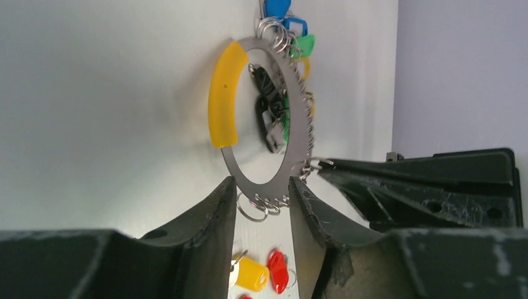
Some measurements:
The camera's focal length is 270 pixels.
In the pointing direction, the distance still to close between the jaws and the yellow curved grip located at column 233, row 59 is 7.5 centimeters.
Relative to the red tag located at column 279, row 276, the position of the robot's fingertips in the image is higher.
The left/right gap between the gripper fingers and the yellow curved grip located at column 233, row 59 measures 1.8 centimeters left.
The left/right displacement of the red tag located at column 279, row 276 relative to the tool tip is 1.5 centimeters right.
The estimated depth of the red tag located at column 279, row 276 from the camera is 25.7 centimeters.
